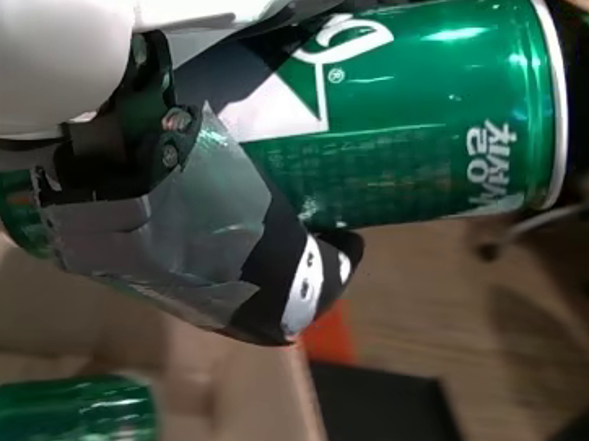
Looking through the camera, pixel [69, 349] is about 37.3 cm away.
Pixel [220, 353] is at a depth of 41.0 cm.
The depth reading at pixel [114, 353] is 38.6 cm.
